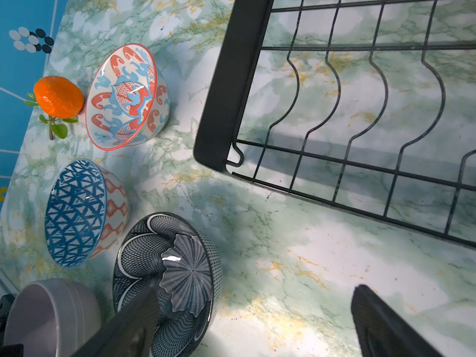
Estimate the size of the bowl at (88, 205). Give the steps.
True span ≈ 11.8 cm
Edge pixels: (56, 262), (108, 171)
Span in the image = √((108 − 56)² + (262 − 171)²) = 105 px
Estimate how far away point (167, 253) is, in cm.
23.9
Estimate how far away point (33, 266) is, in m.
0.39
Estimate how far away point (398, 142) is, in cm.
18.3
